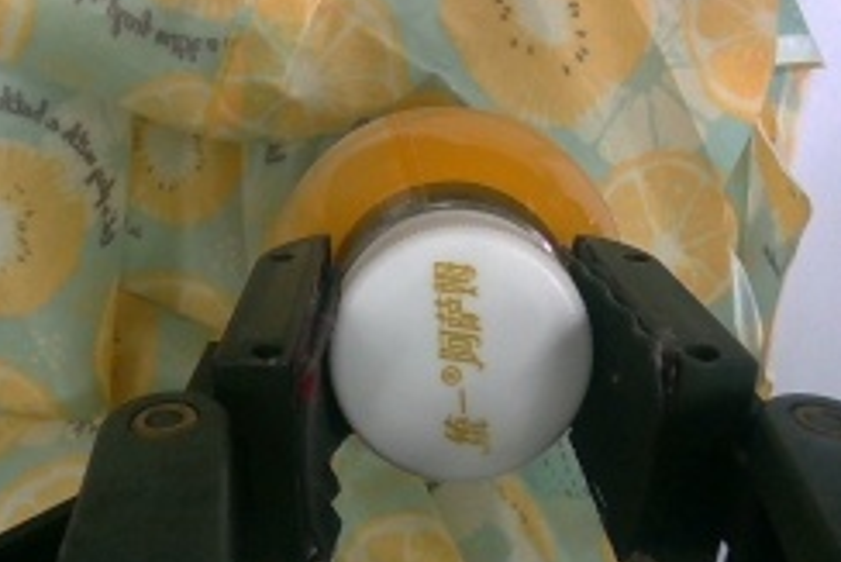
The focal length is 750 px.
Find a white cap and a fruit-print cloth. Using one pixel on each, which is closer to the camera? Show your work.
White cap: pixel (460, 336), depth ≈ 9.0 cm
Fruit-print cloth: pixel (25, 67), depth ≈ 16.4 cm
Comparison: 9.0 < 16.4
Closer to the camera: white cap
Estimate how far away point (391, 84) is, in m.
0.163
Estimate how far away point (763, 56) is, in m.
0.167
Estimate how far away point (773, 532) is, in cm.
6.7
